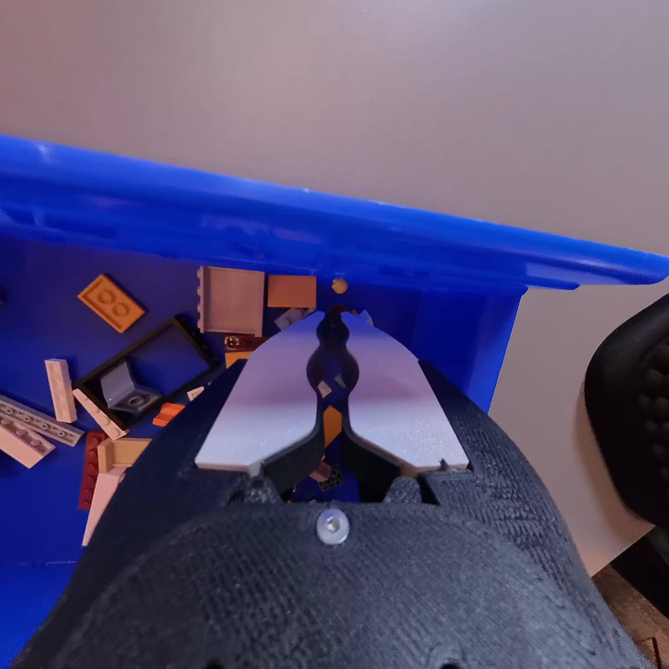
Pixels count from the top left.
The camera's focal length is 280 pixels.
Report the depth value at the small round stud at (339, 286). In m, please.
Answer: about 0.14 metres
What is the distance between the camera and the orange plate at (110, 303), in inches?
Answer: about 5 inches
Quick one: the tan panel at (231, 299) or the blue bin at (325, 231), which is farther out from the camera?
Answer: the tan panel
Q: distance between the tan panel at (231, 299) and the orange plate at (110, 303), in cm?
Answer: about 6 centimetres
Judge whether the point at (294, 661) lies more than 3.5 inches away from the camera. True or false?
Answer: false
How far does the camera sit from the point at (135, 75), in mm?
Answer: about 117 millimetres
